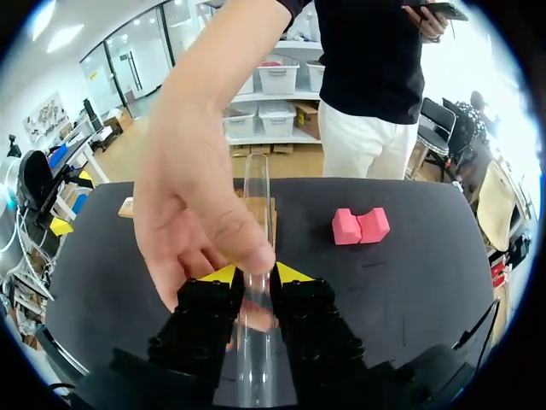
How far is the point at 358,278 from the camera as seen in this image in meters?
0.215

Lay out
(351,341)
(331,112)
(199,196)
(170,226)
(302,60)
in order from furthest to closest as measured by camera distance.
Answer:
1. (302,60)
2. (331,112)
3. (170,226)
4. (199,196)
5. (351,341)

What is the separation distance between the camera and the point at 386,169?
0.545m

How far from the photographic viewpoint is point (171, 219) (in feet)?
0.389

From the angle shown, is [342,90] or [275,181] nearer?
[275,181]

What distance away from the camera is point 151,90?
3212 millimetres

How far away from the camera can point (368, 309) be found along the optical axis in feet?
0.599

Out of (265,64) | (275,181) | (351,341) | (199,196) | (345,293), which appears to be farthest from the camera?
(265,64)

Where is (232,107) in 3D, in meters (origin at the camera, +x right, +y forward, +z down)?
(-0.276, 1.517, -0.856)

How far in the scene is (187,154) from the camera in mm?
91

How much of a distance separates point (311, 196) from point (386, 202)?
155 mm

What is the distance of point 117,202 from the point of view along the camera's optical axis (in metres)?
0.346

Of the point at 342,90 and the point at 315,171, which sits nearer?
the point at 342,90

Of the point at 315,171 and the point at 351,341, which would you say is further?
the point at 315,171

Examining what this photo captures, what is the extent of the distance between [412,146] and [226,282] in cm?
68.1

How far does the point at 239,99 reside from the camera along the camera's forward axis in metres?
1.227

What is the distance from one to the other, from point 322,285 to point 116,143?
3.743m

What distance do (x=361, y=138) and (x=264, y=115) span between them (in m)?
1.071

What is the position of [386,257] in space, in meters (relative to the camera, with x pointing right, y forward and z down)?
(0.198, 0.227, 0.093)

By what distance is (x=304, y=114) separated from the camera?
139.6cm

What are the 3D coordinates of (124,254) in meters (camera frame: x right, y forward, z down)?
(-0.265, 0.260, 0.106)

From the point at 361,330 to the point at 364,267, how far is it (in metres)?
0.095

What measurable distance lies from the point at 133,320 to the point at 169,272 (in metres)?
0.213
